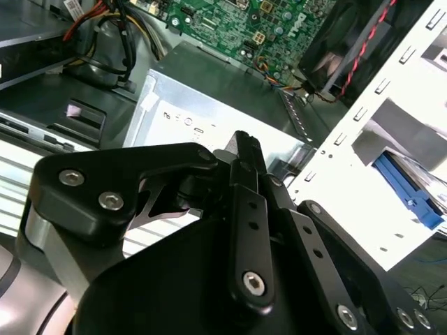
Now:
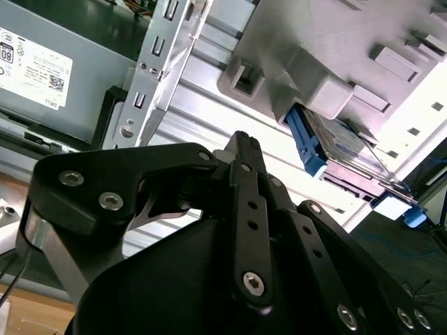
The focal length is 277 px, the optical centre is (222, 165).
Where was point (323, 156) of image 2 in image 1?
[438, 211]
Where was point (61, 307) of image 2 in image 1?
hidden
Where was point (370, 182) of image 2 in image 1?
out of view
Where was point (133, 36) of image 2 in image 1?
[274, 107]
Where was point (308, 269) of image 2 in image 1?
on the gripper
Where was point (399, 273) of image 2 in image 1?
[414, 279]
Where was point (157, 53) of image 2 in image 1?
[338, 143]
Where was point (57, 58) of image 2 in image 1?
hidden
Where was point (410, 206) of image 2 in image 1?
out of view
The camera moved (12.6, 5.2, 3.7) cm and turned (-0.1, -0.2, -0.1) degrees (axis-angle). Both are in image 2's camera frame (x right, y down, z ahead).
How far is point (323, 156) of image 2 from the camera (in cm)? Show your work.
Same point in image 1: (438, 211)
Lens distortion: small
With the camera's turn undone = (438, 211) rotated by (0.1, 0.2, 0.1) degrees = (439, 211)
Shift in x = 439 - 323 = 116 px
Pixels from centre = 439 - 222 = 217 px
Depth = (focal length * move right - pixels from centre * move ahead) / shift = (277 * 12.6 - 217 * 3.7) / 116 = (3490.2 - 802.9) / 116 = 2687.3 / 116 = 23.2 cm
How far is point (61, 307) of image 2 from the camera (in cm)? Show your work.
Same point in image 1: hidden, so can't triangulate
Estimated depth: about 82.5 cm
